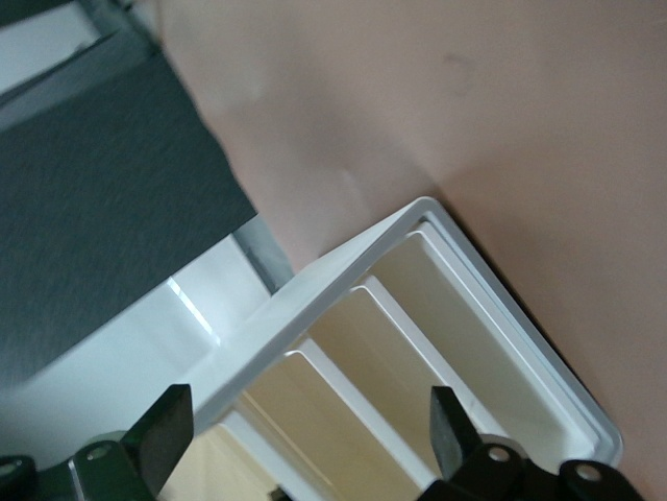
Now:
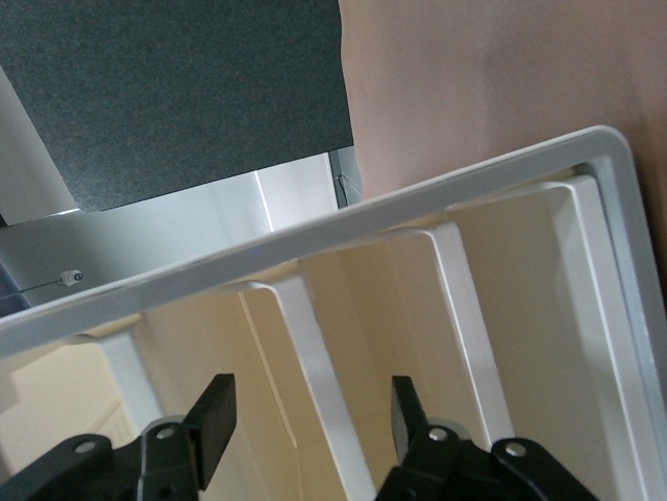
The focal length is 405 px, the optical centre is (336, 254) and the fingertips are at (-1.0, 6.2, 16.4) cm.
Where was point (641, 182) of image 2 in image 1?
[452, 215]
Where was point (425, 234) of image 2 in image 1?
[361, 287]
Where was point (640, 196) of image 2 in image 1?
[459, 229]
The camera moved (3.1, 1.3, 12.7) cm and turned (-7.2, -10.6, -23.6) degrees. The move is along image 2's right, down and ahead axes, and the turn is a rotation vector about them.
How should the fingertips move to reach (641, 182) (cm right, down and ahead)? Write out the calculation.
In image 1: (452, 215)
Lens distortion: small
With the camera's turn undone = (452, 215) rotated by (7.2, 10.6, 23.6) degrees = (556, 230)
Disparity in x = 556 − 641 = -85 px
Pixels from centre = 556 − 336 = 220 px
Depth = (focal length × move right − pixels from centre × move ahead) / disparity = (405 × 3.1 − 220 × 12.7) / (-85) = (1255.5 − 2794) / (-85) = -1538.5 / (-85) = 18.1 cm
Right of the camera ≈ 13.8 cm
Down from the camera ≈ -3.3 cm
Offset = (right, down, depth) − fingertips = (13.8, -3.3, 18.1) − (-1.0, 6.2, 16.4) = (14.8, -9.5, 1.7) cm
Between the fingers? no
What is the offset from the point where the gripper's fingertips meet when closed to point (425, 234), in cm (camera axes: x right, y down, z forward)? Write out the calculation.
In image 1: (361, 287)
Lens distortion: small
With the camera's turn undone = (361, 287) rotated by (7.2, 10.6, 23.6) degrees = (430, 260)
Disparity in y = 260 − 234 = 26 px
Pixels from centre = 260 − 254 = 6 px
Depth = (focal length × move down − pixels from centre × move ahead) / disparity = (405 × 1.3 − 6 × 12.7) / 26 = (526.5 − 76.2) / 26 = 450.3 / 26 = 17.3 cm
Right of the camera = (x − centre x) × depth / focal length = (425 − 336) × 17.3 / 405 = 3.8 cm
Down from the camera = (y − centre y) × depth / focal length = (234 − 254) × 17.3 / 405 = -0.9 cm
Offset = (right, down, depth) − fingertips = (3.8, -0.9, 17.3) − (-1.0, 6.2, 16.4) = (4.8, -7.1, 0.9) cm
Between the fingers? no
